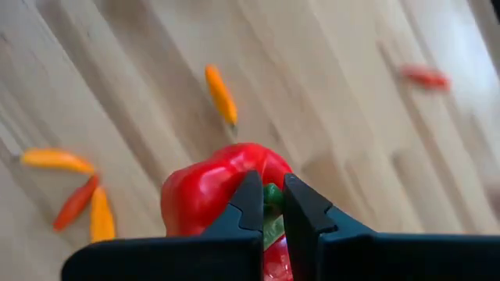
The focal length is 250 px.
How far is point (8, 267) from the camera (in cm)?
23.1
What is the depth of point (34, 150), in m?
0.226
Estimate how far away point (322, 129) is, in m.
0.262
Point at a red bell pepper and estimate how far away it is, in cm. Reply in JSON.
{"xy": [200, 186], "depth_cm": 10.2}
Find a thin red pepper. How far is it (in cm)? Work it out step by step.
Pixel: (75, 204)
Edge pixels: (56, 229), (97, 175)
Size in the image = sqrt((97 - 56)^2 + (229 - 175)^2) = 68 px
Physical size ≈ 5.7 cm
Distance from the camera = focal length * physical size / size in the image = 250 * 5.7 / 68 = 21.0 cm
